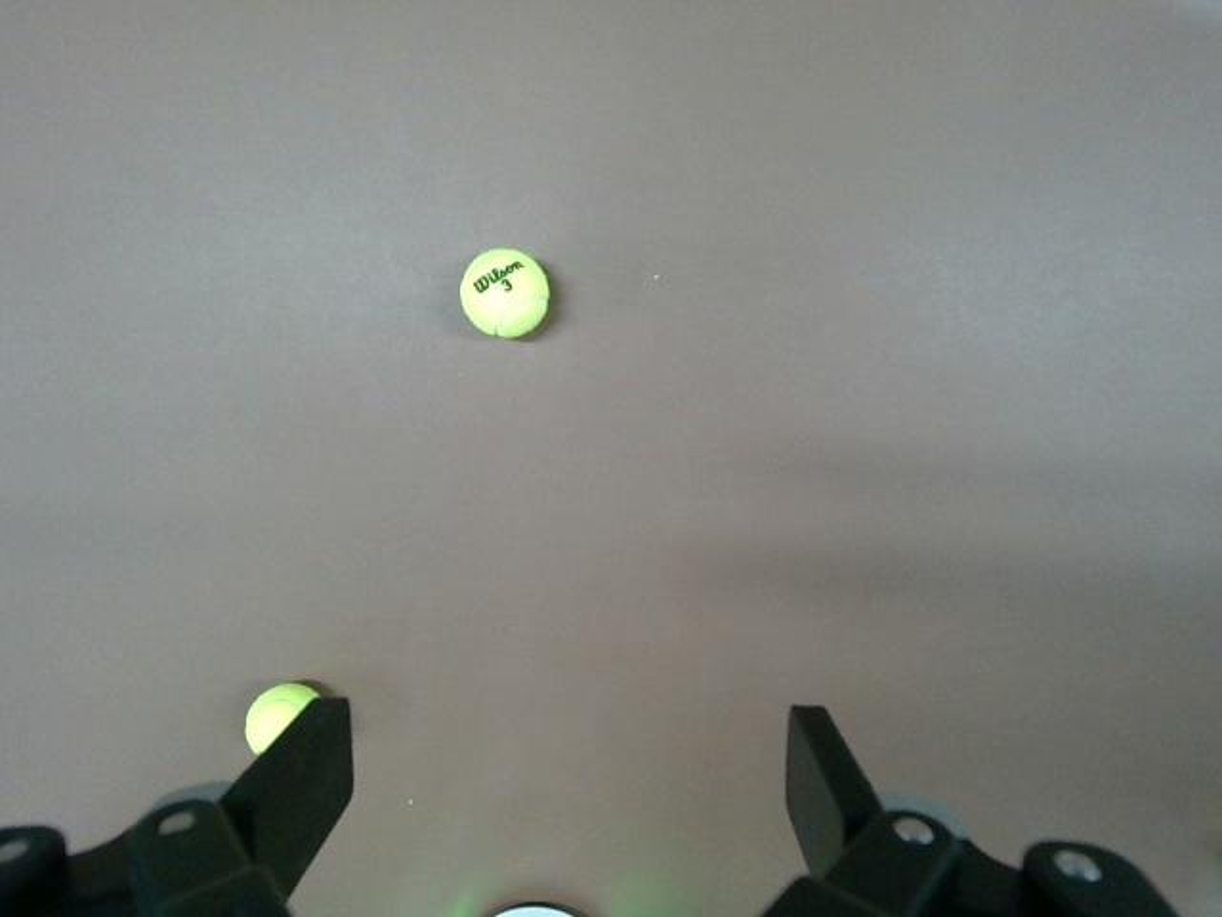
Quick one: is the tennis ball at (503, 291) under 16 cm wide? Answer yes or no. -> yes
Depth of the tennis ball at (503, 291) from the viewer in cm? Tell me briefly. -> 56.2 cm or so.
